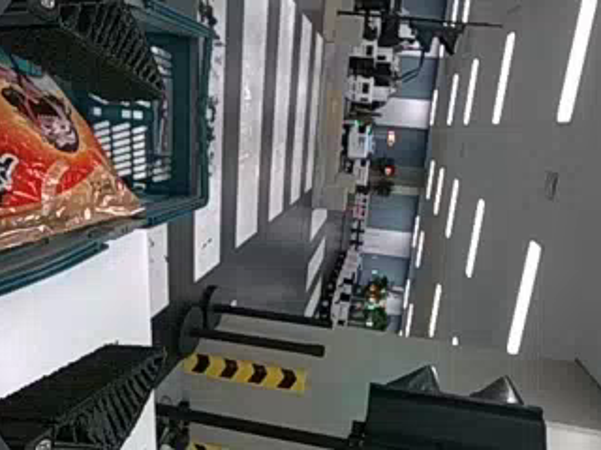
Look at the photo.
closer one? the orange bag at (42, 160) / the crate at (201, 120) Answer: The orange bag.
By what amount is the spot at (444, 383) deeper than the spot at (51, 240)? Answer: 2.23 m.
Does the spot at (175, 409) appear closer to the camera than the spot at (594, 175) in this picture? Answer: Yes.
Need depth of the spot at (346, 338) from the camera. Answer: 3.05 m.
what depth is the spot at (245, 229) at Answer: 3.55 m.
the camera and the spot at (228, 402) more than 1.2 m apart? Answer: Yes.
